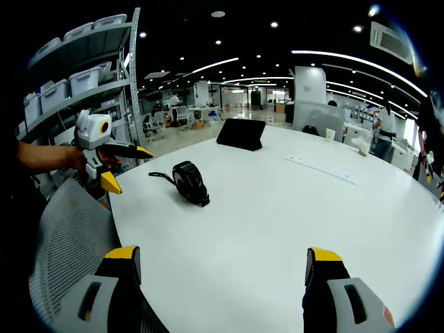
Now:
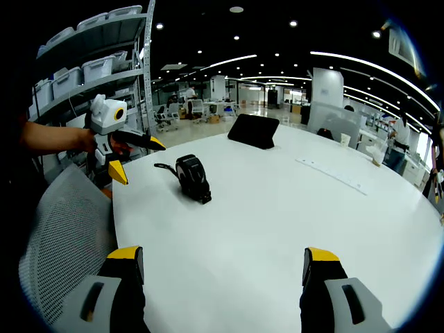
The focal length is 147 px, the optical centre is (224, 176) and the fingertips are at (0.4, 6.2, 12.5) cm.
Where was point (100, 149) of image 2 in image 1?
[91, 163]
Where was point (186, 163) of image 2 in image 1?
[184, 169]
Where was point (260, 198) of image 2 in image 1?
[255, 197]
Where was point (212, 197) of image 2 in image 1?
[210, 200]
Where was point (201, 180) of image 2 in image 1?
[199, 185]
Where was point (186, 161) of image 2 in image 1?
[183, 167]
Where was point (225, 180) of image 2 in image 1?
[220, 183]
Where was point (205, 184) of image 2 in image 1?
[202, 188]
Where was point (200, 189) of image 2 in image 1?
[198, 193]
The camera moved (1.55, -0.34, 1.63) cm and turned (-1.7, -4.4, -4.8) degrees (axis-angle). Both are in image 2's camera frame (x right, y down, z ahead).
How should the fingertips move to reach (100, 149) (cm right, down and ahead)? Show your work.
Same point in image 1: (91, 163)
Lens distortion: too large to triangulate
Depth by eye ~ 19.1 cm
Right of the camera ~ -22.0 cm
Down from the camera ~ -4.8 cm
Offset = (right, down, depth) - fingertips = (-22.0, -4.8, 19.1) - (0.4, 6.2, 12.5) = (-22.4, -11.0, 6.6) cm
Between the fingers? no
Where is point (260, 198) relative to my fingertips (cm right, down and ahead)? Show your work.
Same point in image 1: (255, 197)
Lens distortion: small
Corrected for the turn = (255, 197) rotated by (1.7, 4.4, 4.8) degrees = (265, 196)
Parallax in x = 265 - 260 = 5 px, too small to triangulate
Depth by eye ~ 31.8 cm
Right of the camera ~ 8.1 cm
Down from the camera ~ 4.9 cm
Offset = (right, down, depth) - fingertips = (8.1, 4.9, 31.8) - (0.4, 6.2, 12.5) = (7.7, -1.3, 19.3) cm
Between the fingers? no
